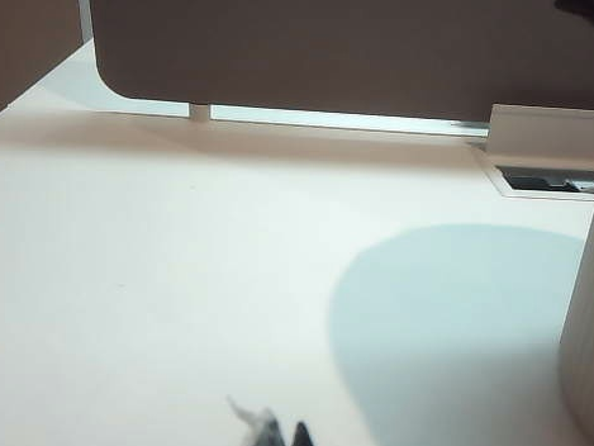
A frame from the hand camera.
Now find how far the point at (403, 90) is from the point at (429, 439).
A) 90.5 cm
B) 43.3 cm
B
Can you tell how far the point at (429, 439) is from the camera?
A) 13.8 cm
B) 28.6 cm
B
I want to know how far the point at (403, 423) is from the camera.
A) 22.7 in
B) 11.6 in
B
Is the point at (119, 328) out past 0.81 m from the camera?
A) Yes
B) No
B
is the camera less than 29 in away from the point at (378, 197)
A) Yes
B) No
A
